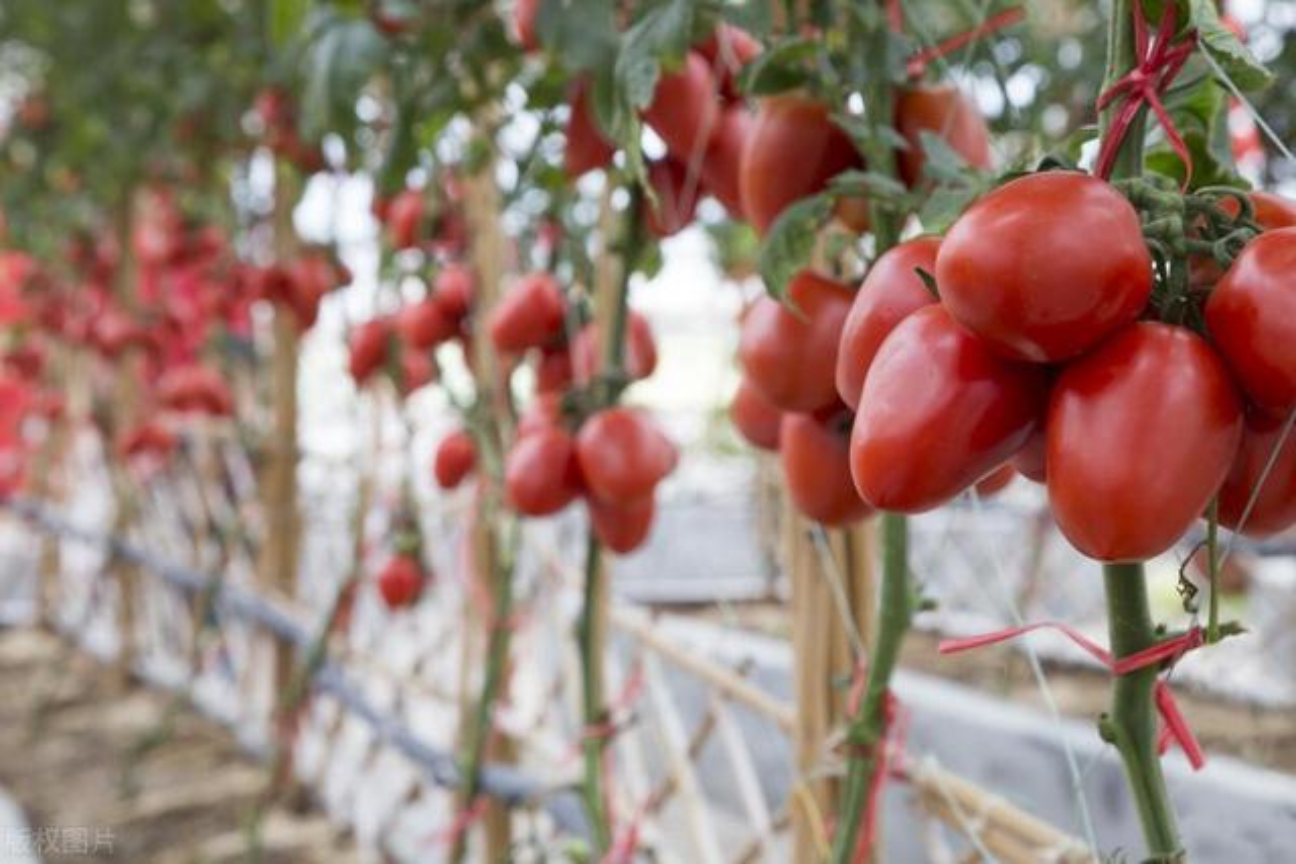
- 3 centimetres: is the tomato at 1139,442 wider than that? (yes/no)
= yes
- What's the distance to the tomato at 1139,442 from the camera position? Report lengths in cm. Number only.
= 53.6
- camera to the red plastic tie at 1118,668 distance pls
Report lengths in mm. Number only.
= 569
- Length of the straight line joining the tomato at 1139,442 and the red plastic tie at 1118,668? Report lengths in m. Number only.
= 0.076
